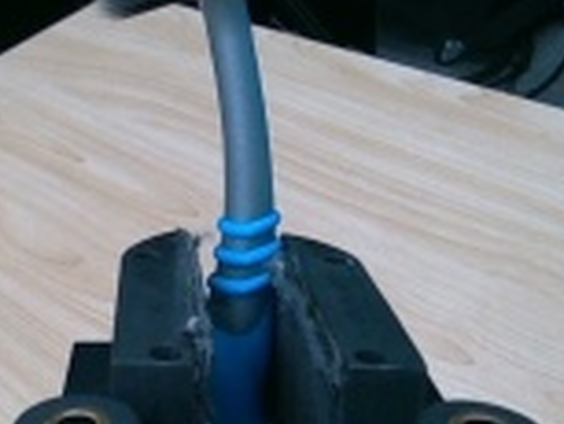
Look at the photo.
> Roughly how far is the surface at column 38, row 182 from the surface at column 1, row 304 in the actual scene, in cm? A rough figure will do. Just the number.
10
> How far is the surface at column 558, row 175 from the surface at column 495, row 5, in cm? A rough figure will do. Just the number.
133
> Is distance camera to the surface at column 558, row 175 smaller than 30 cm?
no
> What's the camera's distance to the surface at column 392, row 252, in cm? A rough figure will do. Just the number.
38
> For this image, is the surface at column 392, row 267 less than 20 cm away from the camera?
no
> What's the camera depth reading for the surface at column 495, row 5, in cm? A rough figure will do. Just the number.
166
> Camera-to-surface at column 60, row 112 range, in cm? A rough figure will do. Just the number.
52
